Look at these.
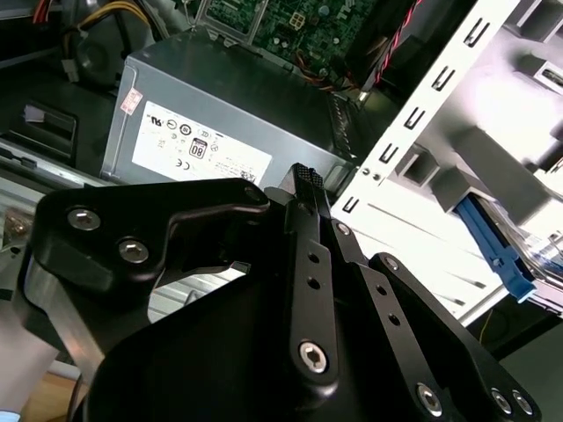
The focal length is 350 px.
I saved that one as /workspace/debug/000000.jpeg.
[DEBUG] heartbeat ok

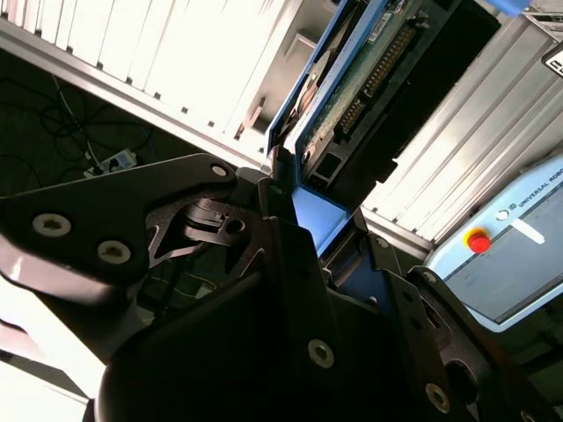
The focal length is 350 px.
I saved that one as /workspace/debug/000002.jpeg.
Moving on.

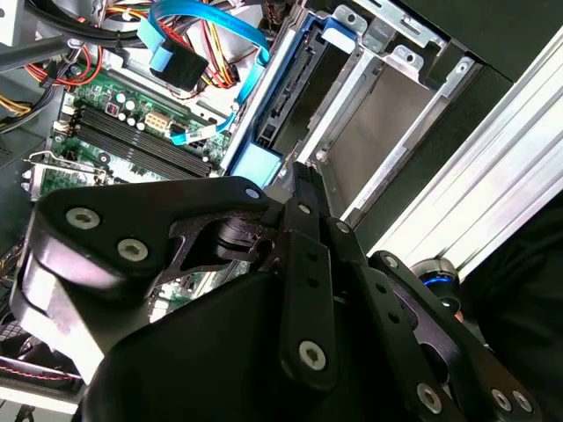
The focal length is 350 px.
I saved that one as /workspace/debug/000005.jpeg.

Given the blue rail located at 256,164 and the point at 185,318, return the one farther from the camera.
blue rail located at 256,164
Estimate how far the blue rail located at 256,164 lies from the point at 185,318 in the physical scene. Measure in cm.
14.4
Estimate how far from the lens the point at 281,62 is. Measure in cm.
18.3
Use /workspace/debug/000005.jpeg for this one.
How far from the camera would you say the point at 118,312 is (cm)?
7.1
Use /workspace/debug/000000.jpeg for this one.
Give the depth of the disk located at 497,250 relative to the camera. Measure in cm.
29.0
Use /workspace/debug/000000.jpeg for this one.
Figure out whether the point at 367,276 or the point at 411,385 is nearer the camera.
point at 411,385
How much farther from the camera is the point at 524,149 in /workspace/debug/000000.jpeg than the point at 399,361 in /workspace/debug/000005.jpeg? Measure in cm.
28.2
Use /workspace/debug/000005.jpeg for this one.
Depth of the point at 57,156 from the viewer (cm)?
33.8
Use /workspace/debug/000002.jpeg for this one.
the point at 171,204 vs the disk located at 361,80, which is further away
disk located at 361,80
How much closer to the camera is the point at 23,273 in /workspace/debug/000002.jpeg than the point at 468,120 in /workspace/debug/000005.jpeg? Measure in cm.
11.1
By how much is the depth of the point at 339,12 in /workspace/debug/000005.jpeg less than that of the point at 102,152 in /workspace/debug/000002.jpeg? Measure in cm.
122.6
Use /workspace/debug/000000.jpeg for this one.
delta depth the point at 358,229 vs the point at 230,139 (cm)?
22.5
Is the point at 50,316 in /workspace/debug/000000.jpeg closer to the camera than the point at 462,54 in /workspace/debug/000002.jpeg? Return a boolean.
true
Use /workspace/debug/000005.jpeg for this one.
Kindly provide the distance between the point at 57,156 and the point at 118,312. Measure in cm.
33.3
